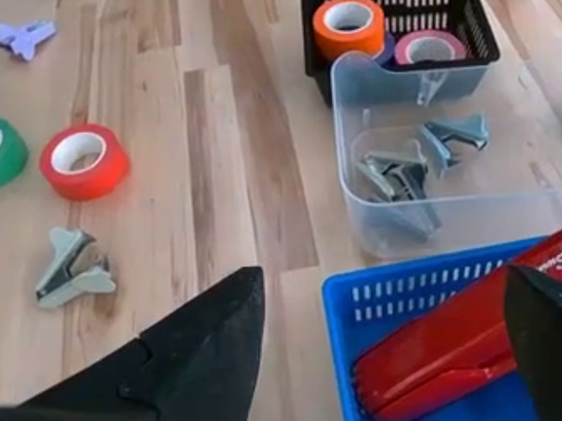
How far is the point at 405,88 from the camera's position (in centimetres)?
43.6

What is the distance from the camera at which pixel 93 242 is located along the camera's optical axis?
42.0 cm

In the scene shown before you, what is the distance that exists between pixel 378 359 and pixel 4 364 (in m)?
0.255

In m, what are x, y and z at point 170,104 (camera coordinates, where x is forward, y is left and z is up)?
(0.505, 0.099, 0.096)

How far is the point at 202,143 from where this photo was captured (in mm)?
475

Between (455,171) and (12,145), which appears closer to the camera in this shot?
(455,171)

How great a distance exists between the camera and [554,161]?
1.354 feet

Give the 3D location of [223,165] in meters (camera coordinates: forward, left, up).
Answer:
(0.459, 0.046, 0.038)

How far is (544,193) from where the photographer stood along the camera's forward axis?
312 mm

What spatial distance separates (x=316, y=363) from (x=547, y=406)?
0.280 m

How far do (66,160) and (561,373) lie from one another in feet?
1.465

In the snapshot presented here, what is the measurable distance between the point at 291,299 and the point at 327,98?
17.4 cm

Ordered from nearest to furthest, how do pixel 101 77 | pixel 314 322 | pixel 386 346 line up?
pixel 386 346 < pixel 314 322 < pixel 101 77

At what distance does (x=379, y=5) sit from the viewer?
0.488 meters

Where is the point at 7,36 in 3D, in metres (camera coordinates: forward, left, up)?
(0.553, 0.263, 0.170)

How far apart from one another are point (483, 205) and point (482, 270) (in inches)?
1.57

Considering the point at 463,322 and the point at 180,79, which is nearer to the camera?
the point at 463,322

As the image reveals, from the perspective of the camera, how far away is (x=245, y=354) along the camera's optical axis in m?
0.093

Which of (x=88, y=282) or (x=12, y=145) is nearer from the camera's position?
(x=88, y=282)

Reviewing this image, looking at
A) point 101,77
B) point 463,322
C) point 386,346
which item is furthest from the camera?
point 101,77

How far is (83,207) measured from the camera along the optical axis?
1.490ft

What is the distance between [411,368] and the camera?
28.0 cm

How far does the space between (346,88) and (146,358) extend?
37.3cm
